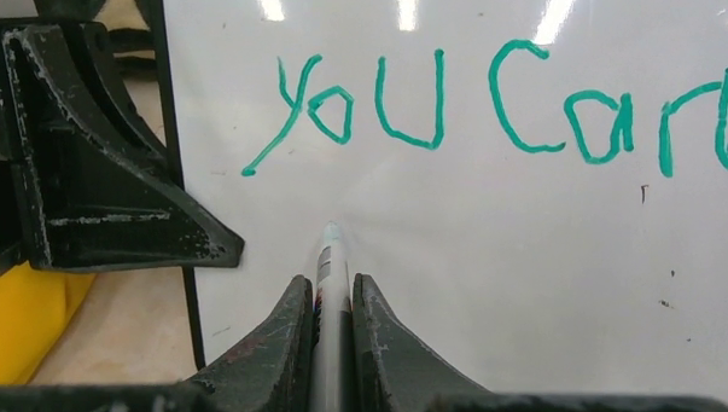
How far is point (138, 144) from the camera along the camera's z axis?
233 mm

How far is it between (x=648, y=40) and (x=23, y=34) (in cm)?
22.0

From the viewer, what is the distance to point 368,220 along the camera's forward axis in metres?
0.22

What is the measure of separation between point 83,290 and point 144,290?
0.04 m

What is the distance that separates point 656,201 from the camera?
0.20m

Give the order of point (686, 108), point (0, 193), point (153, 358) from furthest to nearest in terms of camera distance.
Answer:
point (153, 358)
point (0, 193)
point (686, 108)

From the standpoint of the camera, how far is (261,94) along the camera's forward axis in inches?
8.38

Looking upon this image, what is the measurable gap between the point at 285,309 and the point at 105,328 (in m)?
0.25

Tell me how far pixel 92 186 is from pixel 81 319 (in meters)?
0.14

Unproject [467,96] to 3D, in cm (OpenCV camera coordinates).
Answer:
(3.9, -4.1, 19.7)

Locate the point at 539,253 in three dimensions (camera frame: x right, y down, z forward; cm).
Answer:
(7.2, 1.9, 21.6)

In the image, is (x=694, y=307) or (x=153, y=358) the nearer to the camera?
(x=694, y=307)

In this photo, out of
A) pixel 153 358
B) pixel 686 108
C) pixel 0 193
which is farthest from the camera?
pixel 153 358

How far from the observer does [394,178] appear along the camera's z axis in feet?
0.70

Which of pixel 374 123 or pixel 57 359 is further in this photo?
pixel 57 359

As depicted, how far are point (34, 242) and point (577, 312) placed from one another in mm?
232

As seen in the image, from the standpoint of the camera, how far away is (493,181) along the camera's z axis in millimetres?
206

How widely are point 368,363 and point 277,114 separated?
14.7 cm

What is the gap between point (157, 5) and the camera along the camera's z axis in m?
0.21

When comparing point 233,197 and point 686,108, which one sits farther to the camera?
point 233,197

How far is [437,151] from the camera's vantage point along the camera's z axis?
20.6cm

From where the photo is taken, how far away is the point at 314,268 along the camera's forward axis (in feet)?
0.78

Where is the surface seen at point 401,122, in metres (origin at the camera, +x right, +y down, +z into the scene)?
(0.014, -0.032, 0.205)
